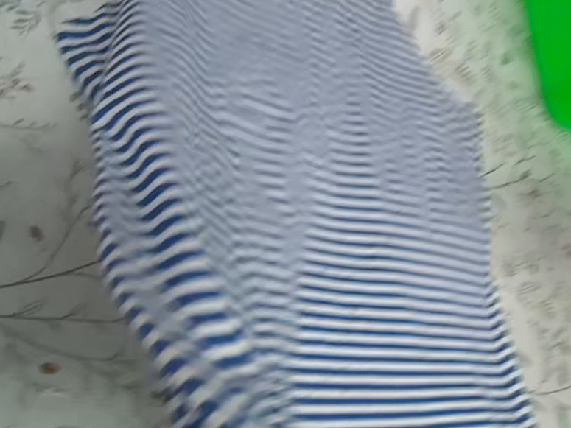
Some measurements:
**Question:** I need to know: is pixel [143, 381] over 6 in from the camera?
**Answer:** yep

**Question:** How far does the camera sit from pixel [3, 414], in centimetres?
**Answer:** The depth is 26.9 cm.

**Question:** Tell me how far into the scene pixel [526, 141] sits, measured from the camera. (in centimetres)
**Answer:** Approximately 51.9 cm.

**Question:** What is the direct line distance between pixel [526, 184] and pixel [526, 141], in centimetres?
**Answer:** I'd say 5.4 cm.

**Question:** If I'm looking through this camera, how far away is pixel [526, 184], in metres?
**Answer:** Its depth is about 0.495 m.

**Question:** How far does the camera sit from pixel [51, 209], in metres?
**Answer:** I'd estimate 0.305 m.

